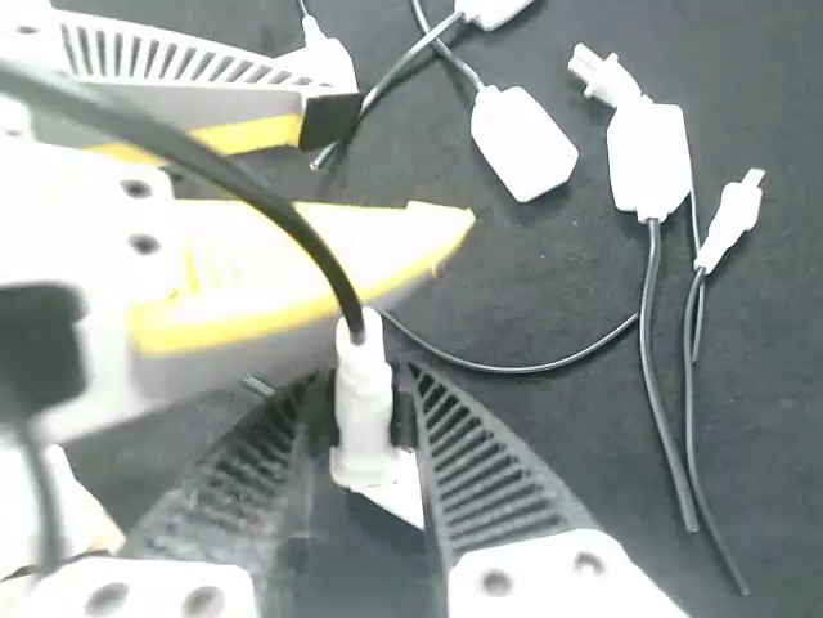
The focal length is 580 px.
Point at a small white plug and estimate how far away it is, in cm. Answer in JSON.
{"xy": [741, 198], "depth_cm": 25.8}
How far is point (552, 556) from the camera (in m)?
0.078
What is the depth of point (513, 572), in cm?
7.6
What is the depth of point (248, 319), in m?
0.084
